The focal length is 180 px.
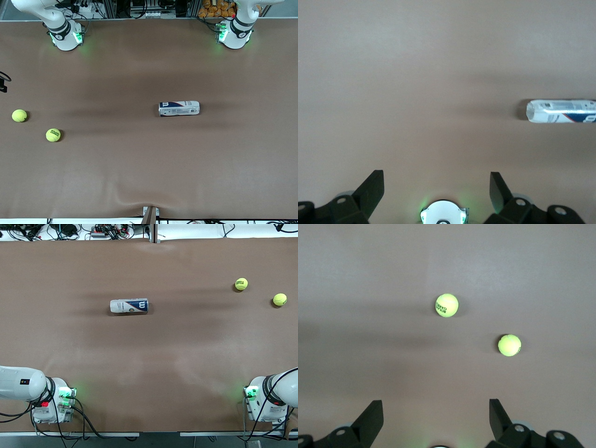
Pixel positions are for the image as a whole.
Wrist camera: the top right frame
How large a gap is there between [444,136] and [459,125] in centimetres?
6.4

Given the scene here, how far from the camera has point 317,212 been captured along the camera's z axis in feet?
0.332

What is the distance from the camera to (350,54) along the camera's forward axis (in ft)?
1.828

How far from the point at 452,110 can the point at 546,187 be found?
0.504 m

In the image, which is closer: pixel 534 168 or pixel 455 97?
pixel 455 97

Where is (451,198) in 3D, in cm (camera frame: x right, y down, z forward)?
(1.4, 34.7, 73.8)

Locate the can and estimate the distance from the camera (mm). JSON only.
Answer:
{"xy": [561, 111], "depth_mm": 553}

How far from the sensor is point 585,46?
56.1cm

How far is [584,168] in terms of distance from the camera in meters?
0.702

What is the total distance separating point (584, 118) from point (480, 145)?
1.119 ft

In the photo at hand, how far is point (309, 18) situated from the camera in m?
0.524

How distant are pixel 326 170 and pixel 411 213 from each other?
1.261ft

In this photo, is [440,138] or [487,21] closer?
[487,21]

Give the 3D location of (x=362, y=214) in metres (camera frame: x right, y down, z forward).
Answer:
(-0.042, 0.049, 0.087)

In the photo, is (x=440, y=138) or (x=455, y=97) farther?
(x=440, y=138)

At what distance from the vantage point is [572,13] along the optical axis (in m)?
0.531

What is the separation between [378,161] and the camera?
2.224 feet

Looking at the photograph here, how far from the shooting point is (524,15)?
1.741 ft
